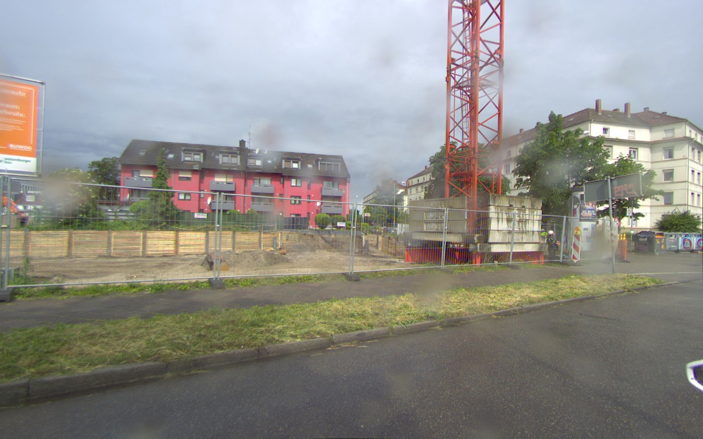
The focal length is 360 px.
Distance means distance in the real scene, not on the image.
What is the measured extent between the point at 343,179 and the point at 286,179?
9.60m

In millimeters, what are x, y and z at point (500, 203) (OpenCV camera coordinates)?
(6556, -813, 16145)

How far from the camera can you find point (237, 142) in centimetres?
6073

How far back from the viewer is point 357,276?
9473 millimetres

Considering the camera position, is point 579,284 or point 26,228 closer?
point 579,284

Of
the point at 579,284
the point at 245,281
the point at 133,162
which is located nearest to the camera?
the point at 245,281

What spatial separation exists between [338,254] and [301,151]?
30805 millimetres

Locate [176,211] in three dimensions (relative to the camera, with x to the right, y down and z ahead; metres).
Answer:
(-21.12, -1.26, 42.77)

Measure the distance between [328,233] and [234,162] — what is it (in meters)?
19.0

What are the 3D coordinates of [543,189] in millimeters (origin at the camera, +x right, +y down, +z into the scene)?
(13105, -2176, 24977)

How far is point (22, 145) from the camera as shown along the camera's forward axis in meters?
8.11

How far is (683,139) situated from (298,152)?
185 ft

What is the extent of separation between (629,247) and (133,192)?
5975 centimetres

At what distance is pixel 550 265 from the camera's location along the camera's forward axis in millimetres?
13576

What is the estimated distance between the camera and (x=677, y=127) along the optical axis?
161ft

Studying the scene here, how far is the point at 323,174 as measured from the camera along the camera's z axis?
6016cm

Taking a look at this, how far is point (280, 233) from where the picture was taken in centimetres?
4538

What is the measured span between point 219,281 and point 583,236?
74.3ft

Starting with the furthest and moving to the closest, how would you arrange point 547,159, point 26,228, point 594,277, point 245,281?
point 26,228
point 547,159
point 594,277
point 245,281

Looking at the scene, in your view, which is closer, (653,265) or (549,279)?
(549,279)

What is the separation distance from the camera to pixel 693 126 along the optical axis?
5242cm

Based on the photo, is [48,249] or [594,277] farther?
[48,249]

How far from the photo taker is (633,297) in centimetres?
808
